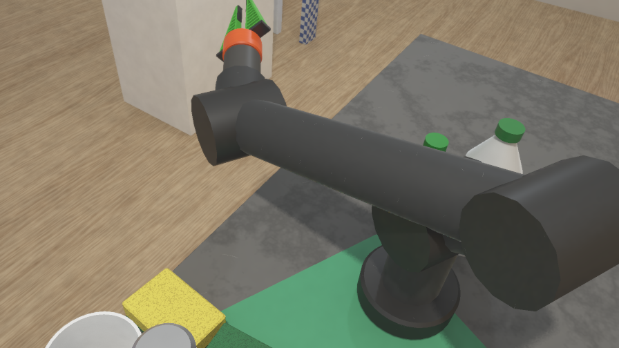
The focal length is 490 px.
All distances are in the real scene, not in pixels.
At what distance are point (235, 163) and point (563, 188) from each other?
1.716m

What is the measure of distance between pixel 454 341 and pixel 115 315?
0.378 m

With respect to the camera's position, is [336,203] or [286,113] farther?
[336,203]

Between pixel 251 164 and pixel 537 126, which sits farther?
pixel 251 164

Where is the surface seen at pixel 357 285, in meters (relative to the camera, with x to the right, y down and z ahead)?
(0.060, 0.140, 0.610)

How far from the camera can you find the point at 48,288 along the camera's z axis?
1.521 metres

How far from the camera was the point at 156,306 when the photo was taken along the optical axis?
54.1 centimetres

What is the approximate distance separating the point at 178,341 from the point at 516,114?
76.2 cm

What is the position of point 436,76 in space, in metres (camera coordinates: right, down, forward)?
(0.261, -0.200, 0.998)

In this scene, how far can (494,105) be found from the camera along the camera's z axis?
937 millimetres

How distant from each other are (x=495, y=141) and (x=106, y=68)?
227.4cm

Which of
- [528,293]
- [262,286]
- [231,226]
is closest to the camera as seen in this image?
[528,293]

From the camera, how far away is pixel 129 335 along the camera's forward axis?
49.0 cm

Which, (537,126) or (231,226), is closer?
(231,226)

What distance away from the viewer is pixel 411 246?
18.64 inches

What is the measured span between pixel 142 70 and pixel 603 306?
1.853 metres

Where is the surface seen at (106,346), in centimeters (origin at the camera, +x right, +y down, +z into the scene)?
(-21.2, 18.1, 51.1)

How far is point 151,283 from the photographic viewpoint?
56.2 cm

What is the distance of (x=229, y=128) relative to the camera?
0.588 meters

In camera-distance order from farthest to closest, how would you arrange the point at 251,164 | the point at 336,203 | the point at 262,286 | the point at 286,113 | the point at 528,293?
the point at 251,164 > the point at 336,203 > the point at 262,286 > the point at 286,113 > the point at 528,293

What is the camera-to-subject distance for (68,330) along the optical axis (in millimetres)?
460

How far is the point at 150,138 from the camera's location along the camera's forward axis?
2067 mm

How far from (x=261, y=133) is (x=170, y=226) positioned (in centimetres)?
127.8
